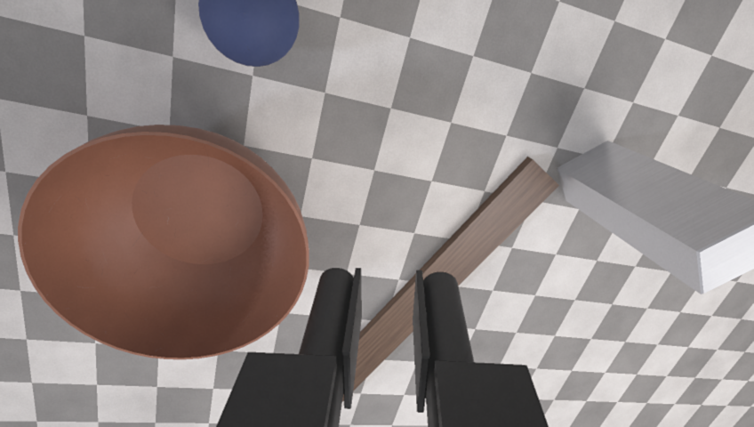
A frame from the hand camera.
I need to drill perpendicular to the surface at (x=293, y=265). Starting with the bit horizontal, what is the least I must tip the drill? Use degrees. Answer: 18°
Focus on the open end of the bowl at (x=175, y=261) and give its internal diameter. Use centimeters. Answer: 12.0 centimetres
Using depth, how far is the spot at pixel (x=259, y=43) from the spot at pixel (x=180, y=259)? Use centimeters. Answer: 14.2 centimetres
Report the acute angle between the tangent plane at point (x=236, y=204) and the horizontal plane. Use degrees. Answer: 0°
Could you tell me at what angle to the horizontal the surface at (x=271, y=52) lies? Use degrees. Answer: 52°
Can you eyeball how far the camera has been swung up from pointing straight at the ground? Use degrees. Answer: 28°
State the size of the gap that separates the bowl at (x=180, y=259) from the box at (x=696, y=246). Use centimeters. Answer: 16.6 centimetres
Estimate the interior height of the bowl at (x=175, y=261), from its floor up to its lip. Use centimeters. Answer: 5.1 centimetres
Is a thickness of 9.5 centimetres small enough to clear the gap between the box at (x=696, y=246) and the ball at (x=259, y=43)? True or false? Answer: true
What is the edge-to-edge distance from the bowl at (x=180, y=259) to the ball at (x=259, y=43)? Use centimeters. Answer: 3.3 centimetres
